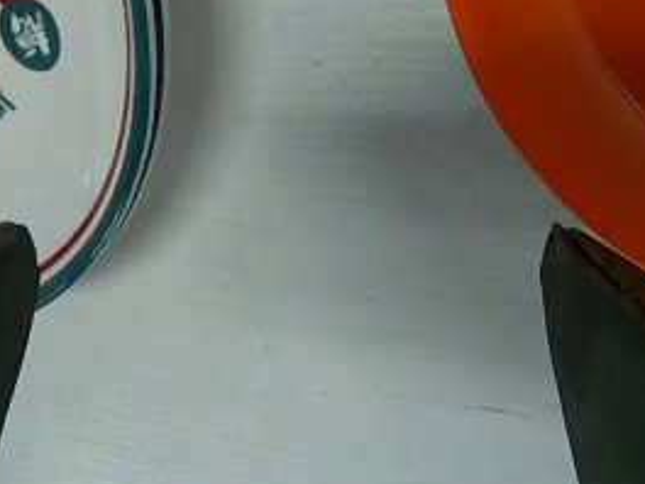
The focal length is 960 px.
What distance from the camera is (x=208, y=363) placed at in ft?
0.894

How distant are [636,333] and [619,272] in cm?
1.6

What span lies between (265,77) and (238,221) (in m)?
0.041

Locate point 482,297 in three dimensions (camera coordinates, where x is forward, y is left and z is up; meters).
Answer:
(0.227, -0.038, -0.012)

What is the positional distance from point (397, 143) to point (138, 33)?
0.062 meters

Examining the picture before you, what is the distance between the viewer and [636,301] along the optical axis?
11.2 cm

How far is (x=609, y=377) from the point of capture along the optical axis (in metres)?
0.120

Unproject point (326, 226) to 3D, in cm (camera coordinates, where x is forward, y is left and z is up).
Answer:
(23.3, -0.1, 0.4)

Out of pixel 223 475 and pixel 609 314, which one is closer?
pixel 609 314

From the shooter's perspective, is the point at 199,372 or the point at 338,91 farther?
the point at 199,372

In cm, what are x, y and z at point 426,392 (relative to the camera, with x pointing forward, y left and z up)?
(24.8, -2.6, -3.8)

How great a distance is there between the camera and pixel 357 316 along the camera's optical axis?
0.244 meters

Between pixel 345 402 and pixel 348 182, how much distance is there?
0.219ft

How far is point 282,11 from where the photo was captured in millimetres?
208

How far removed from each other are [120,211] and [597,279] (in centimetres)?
12.5

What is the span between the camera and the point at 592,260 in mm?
128

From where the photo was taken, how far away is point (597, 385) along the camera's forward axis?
12.5cm

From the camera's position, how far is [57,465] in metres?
0.324

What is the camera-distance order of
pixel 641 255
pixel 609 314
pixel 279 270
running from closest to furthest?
pixel 609 314, pixel 641 255, pixel 279 270

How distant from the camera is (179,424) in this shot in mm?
290

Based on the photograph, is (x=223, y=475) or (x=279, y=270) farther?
(x=223, y=475)

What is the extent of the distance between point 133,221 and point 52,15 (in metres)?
0.061

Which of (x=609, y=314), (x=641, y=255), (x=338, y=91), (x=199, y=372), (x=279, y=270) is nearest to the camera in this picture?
(x=609, y=314)
